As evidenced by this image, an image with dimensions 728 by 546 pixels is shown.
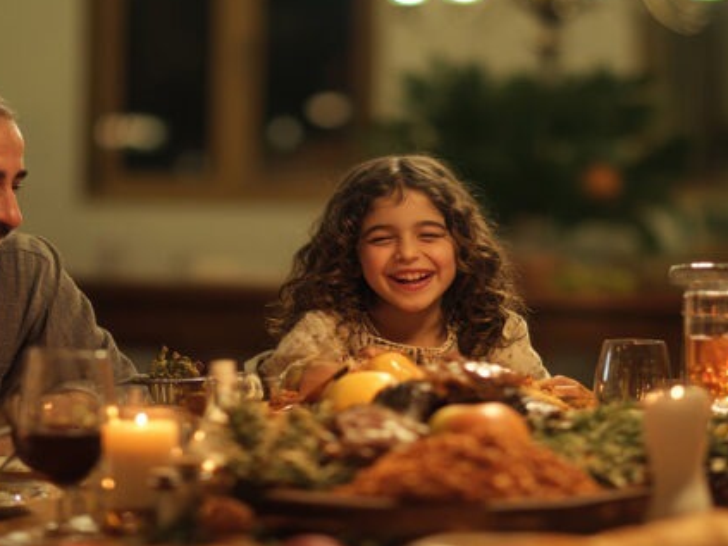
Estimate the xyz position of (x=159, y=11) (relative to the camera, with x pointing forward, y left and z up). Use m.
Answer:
(8.07, 1.03, 1.31)

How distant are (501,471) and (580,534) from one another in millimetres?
128

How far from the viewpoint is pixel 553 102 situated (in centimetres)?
638

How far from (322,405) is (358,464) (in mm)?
260

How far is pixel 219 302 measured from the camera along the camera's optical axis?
7204 mm

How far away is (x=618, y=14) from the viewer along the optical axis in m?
7.56

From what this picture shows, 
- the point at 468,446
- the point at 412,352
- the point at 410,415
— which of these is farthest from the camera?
the point at 412,352

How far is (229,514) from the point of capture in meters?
1.72

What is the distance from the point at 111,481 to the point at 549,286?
475 centimetres

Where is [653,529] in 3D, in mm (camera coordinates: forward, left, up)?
(1414, -255, -227)

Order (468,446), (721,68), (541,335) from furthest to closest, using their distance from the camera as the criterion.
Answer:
(721,68) > (541,335) > (468,446)

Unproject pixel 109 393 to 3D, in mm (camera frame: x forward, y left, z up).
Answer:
(1907, 304, -144)

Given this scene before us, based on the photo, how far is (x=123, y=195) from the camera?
26.3 ft

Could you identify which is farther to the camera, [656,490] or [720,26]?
[720,26]

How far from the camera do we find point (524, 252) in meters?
6.72

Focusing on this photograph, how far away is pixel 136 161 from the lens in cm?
811

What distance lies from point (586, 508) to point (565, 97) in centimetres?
486

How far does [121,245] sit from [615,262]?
8.15 ft

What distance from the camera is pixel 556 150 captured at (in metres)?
6.35

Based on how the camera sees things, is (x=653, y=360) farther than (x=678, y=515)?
Yes

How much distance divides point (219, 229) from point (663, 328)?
2.47 meters

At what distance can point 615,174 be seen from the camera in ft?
21.0

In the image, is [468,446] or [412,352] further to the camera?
[412,352]
